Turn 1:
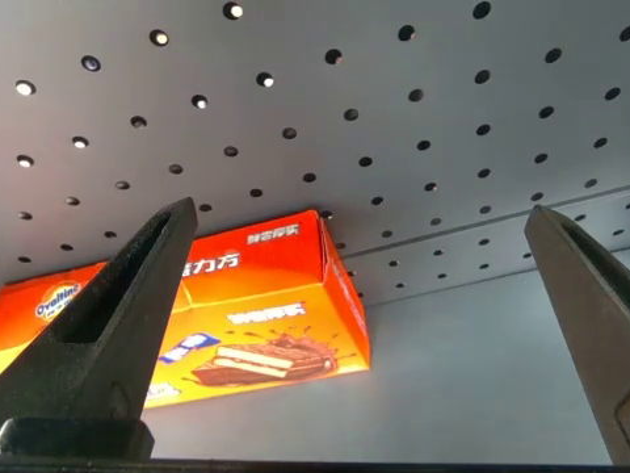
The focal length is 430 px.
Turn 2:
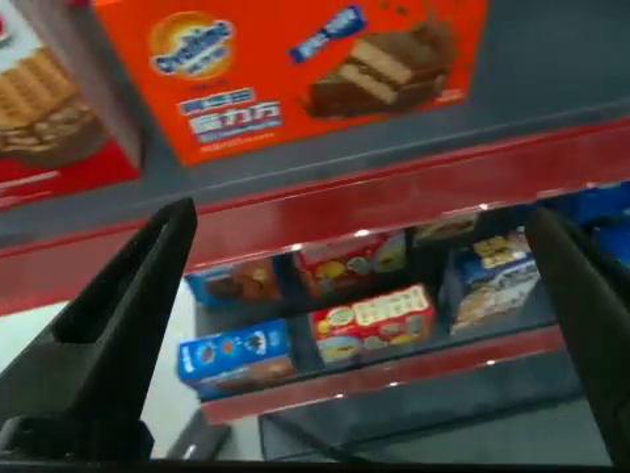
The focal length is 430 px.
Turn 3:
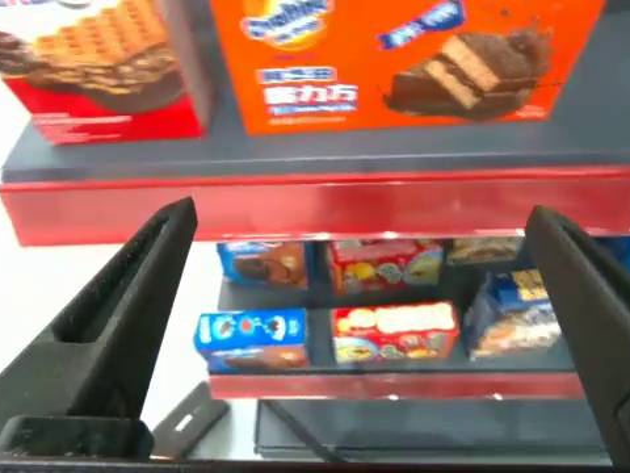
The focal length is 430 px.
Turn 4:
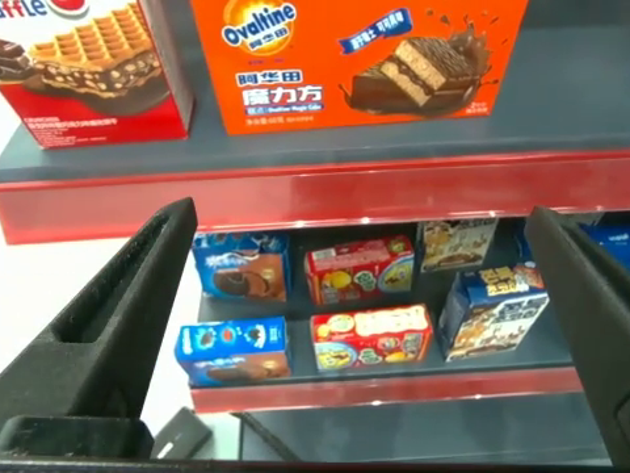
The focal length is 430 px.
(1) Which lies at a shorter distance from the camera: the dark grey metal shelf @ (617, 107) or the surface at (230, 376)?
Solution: the dark grey metal shelf @ (617, 107)
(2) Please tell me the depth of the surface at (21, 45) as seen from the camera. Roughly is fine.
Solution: 23 cm
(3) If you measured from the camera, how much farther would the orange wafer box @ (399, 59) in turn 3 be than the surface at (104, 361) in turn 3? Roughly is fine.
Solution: 13 cm
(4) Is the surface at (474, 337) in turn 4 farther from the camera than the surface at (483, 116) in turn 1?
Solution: yes
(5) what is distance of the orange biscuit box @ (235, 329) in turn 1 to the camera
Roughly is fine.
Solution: 20 cm
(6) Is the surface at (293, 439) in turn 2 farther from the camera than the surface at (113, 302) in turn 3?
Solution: yes
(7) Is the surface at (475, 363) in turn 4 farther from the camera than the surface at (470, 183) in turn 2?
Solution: yes
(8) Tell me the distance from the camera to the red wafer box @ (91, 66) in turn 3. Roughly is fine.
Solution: 22 cm
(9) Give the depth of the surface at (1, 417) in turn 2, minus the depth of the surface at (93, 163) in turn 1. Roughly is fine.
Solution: -11 cm
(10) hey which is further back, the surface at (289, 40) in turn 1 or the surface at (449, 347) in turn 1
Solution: the surface at (449, 347) in turn 1
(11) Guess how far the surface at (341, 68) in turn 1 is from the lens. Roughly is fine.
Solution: 15 cm
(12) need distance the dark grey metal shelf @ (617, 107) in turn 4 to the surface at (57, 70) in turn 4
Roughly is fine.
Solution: 34 cm
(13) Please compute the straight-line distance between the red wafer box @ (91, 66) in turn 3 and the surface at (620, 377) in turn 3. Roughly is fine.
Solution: 25 cm
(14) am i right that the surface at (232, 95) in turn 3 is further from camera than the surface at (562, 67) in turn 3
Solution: yes
